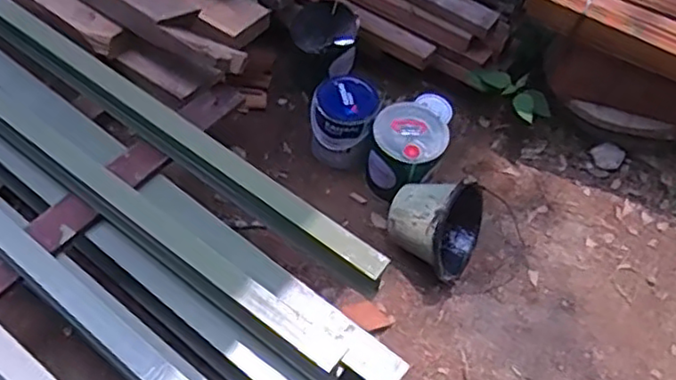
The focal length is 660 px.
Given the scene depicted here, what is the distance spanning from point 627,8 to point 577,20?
11.7 centimetres

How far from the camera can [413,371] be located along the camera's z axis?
1.486 meters

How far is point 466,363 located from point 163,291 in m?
0.697

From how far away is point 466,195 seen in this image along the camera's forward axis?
1.691 metres

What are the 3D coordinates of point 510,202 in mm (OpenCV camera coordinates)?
(467, 34, 1787)

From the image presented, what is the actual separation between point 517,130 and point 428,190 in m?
0.518

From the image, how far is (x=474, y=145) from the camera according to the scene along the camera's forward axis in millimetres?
1890

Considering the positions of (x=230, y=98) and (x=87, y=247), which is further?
(x=230, y=98)

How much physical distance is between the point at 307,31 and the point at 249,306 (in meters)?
1.016

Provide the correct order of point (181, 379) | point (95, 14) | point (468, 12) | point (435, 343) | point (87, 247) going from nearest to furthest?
point (181, 379) → point (87, 247) → point (435, 343) → point (95, 14) → point (468, 12)

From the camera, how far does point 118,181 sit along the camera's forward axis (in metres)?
1.478

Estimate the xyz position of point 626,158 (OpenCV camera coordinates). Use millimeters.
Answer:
(822, -89, 1881)

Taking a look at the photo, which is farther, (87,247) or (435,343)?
(435,343)

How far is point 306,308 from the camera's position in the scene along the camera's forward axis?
4.257 ft

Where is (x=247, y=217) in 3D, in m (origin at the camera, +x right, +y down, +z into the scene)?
(-0.236, 0.072, 1.724)

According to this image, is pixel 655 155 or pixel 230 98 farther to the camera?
pixel 655 155

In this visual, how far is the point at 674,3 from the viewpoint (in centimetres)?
159.5

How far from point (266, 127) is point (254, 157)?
0.111 m

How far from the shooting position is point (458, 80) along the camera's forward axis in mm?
1927

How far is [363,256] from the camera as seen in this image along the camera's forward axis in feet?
4.190

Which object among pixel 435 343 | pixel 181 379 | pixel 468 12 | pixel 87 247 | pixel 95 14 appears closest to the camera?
pixel 181 379

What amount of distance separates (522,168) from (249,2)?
886 millimetres

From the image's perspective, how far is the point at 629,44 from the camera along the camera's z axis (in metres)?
1.646
